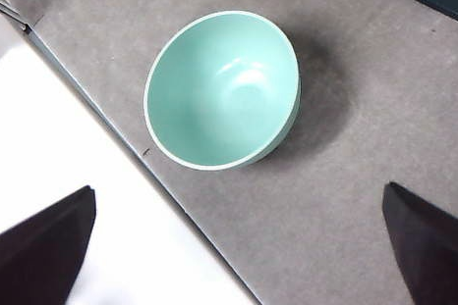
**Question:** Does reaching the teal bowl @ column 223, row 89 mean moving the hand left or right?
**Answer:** The teal bowl @ column 223, row 89 lies to the gripper's left.

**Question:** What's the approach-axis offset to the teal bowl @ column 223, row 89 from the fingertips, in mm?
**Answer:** In the gripper's forward direction, the gap from the tips to the teal bowl @ column 223, row 89 measures 240 millimeters.

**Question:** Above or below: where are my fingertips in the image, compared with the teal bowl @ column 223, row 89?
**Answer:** The fingertips appear below the teal bowl @ column 223, row 89 in the image.

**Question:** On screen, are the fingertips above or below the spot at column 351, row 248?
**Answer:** The fingertips appear above the spot at column 351, row 248 in the photo.

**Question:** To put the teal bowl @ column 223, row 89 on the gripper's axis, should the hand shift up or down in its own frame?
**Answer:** To aim directly at the teal bowl @ column 223, row 89, the end effector must shift, in its own frame, down.

